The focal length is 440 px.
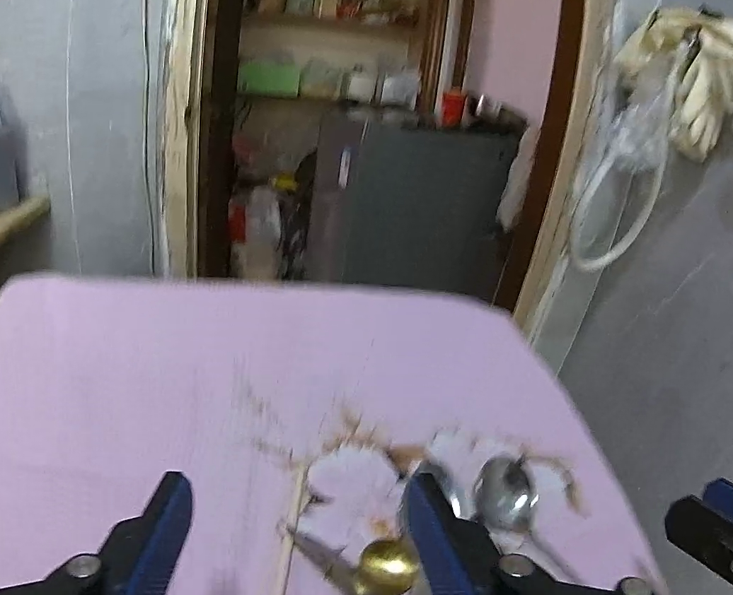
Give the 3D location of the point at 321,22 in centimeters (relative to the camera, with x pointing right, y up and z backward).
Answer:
(-14.5, 125.3, -167.9)

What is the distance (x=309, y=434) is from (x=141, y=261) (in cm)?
57.9

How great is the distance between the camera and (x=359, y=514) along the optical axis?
20.6 centimetres

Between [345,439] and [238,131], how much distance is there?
5.839 feet

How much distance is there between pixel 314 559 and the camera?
0.579 ft

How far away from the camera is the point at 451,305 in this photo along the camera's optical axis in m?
0.414

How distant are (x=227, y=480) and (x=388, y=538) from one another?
3.57 inches

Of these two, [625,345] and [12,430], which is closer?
[12,430]

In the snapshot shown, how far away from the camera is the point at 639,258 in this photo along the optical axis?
0.725 meters

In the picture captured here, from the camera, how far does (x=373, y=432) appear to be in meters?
0.263

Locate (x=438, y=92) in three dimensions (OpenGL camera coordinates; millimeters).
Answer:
(336, 903, -1743)

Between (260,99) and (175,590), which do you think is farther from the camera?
(260,99)

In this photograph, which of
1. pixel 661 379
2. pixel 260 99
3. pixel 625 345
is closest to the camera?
pixel 661 379

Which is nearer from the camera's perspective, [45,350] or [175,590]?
[175,590]

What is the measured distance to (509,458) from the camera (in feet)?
0.779

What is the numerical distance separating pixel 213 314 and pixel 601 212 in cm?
75.4

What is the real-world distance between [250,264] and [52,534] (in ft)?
5.060

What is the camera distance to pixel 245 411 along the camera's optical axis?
255 millimetres

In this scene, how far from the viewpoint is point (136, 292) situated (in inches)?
13.24

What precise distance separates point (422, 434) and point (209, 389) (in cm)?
14.2

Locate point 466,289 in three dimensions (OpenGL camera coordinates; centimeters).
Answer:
(29.8, 3.0, -127.6)

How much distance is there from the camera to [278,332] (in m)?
0.333

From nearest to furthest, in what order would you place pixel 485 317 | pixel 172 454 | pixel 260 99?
1. pixel 172 454
2. pixel 485 317
3. pixel 260 99
